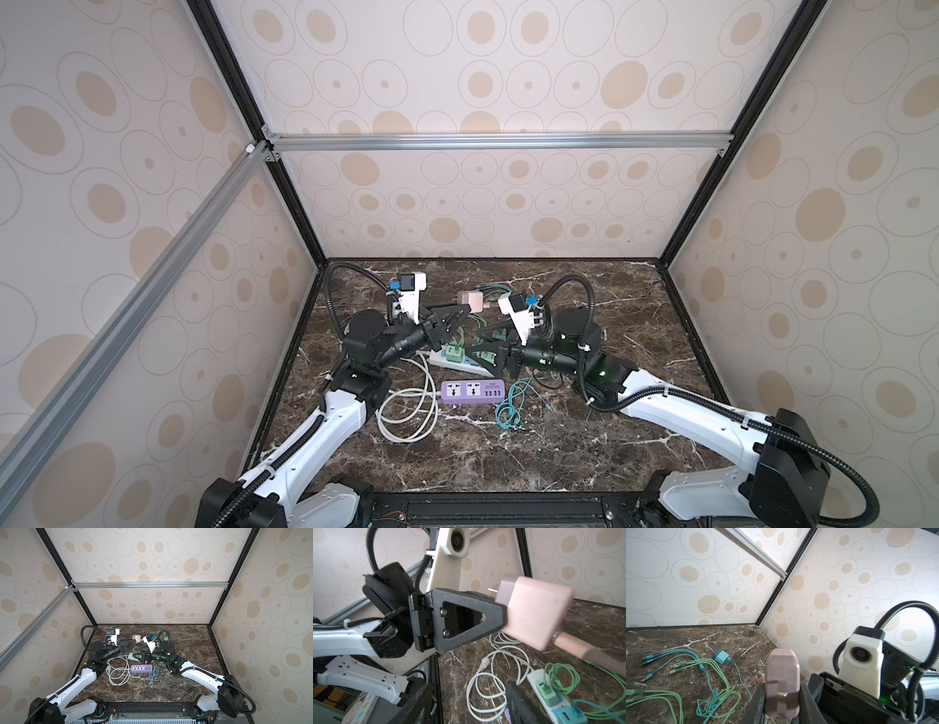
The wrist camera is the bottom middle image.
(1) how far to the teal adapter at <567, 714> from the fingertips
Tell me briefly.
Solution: About 9.6 inches.
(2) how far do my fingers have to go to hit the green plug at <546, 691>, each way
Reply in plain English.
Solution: Roughly 6.7 inches to the right, 5.6 inches down and 3.5 inches forward.
